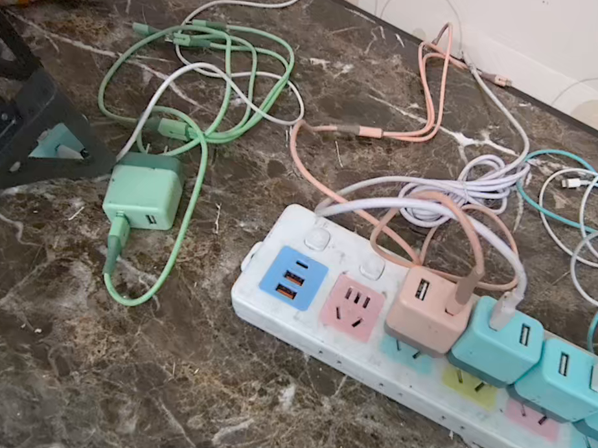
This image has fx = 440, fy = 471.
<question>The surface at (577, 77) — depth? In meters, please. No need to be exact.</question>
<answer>0.42</answer>
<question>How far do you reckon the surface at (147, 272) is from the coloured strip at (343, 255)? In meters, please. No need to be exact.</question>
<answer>0.13</answer>
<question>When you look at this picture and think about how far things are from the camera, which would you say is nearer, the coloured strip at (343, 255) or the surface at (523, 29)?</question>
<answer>coloured strip at (343, 255)</answer>
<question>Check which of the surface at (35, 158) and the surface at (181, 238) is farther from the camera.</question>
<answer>surface at (181, 238)</answer>
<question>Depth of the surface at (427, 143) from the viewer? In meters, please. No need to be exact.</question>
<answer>0.39</answer>
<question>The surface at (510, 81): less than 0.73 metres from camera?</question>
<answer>yes</answer>
